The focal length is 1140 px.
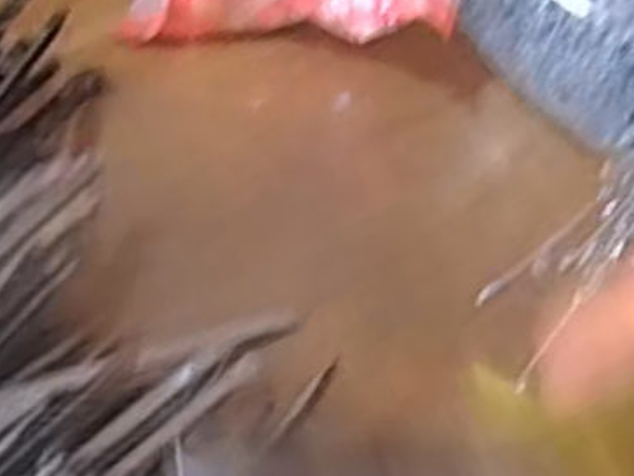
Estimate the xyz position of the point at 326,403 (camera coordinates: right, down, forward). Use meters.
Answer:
(0.003, 0.043, 0.301)

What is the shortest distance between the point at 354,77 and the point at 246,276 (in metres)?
0.09

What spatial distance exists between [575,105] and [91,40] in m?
0.16

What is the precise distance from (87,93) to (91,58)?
0.02m

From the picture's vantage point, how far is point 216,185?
353 mm

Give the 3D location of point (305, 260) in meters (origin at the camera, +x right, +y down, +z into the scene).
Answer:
(-0.003, 0.007, 0.339)

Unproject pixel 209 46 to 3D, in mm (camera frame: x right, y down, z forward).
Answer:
(-36, -65, 386)

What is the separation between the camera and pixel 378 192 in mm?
356

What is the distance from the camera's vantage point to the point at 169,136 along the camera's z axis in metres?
0.36

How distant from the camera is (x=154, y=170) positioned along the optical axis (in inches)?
13.87

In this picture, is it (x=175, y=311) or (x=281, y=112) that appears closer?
(x=175, y=311)

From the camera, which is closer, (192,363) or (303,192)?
(192,363)

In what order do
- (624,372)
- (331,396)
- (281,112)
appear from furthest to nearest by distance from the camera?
(281,112), (331,396), (624,372)

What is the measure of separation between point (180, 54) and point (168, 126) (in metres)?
0.03

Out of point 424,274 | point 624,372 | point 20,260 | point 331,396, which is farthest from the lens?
point 424,274

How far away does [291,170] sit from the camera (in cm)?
36.0

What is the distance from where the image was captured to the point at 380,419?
0.30 metres

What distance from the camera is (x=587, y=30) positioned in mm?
320

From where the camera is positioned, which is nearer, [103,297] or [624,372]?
[624,372]

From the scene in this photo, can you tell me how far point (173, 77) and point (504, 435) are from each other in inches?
9.44

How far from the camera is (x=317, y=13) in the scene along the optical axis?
14.54 inches

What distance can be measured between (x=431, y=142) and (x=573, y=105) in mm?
49

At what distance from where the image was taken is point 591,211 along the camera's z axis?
0.29 metres
